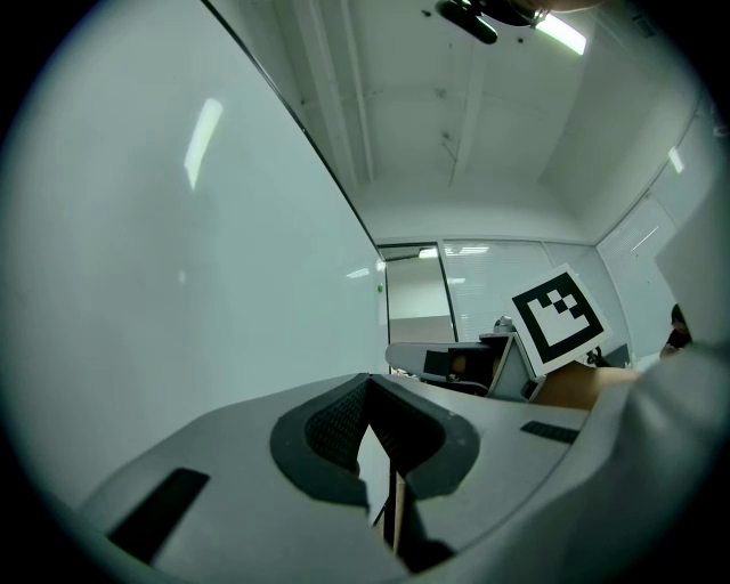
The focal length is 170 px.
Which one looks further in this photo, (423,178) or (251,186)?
(423,178)

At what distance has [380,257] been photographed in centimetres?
67.5

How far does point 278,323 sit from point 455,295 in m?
1.37

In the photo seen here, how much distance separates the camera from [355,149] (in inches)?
64.68

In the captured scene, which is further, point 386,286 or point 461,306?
point 461,306

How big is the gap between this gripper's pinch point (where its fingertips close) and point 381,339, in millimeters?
433

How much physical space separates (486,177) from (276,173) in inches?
108.47

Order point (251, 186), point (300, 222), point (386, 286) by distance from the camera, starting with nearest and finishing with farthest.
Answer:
point (251, 186)
point (300, 222)
point (386, 286)

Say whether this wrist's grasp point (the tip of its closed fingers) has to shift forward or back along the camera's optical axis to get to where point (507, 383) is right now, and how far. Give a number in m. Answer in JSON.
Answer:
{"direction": "back", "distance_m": 0.023}

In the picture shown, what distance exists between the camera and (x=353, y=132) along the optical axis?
57.65 inches

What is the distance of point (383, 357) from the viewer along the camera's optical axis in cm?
52.8

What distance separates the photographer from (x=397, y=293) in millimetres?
3250

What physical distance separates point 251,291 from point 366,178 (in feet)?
7.58

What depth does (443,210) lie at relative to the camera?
1661 mm

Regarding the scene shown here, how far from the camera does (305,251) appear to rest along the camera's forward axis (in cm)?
24.4

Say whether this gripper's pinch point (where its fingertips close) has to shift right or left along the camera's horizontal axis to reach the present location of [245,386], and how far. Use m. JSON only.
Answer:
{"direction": "left", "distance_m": 0.120}

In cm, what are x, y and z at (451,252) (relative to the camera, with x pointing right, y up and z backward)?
(75.1, 34.1, -144.2)

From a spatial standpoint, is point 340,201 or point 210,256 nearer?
point 210,256

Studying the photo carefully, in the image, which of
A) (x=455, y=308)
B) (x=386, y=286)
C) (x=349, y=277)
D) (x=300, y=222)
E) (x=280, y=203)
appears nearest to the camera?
(x=280, y=203)

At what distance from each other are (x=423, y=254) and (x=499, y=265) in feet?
4.80

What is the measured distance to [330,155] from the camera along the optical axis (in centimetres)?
165.7

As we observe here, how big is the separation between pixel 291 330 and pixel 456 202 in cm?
212.8

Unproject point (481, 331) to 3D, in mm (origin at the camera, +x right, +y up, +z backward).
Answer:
(877, -314, -1163)

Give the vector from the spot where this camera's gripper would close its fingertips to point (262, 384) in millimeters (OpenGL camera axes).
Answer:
(-112, -41, -34)

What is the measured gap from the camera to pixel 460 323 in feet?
3.94

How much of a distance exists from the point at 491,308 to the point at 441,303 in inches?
75.48

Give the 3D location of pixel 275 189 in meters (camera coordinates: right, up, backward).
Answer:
(-0.123, 0.134, -0.195)
